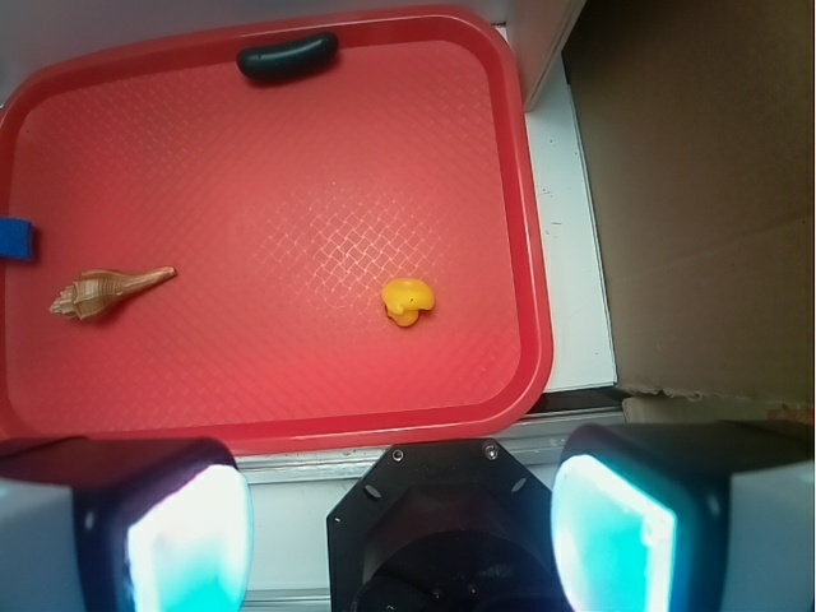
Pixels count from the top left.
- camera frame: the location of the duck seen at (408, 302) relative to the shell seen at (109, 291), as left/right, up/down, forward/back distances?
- Right by 20.9 cm, down by 0.8 cm, back by 0.5 cm
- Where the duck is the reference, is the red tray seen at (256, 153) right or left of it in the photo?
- Left
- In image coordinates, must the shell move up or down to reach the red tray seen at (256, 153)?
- Up
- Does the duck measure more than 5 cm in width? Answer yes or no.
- No
